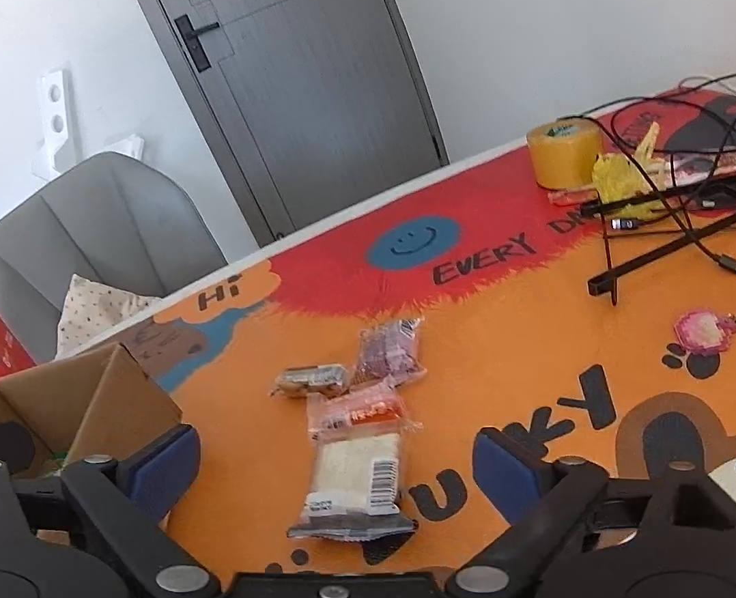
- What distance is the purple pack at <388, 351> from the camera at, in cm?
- ~34.1 cm
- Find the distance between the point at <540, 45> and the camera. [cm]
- ~105.0 cm
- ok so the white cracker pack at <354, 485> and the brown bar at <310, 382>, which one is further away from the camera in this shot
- the brown bar
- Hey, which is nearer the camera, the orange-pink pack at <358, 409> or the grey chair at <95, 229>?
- the orange-pink pack
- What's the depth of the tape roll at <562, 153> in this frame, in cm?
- ~45.7 cm
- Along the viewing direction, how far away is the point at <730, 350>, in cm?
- ~26.3 cm
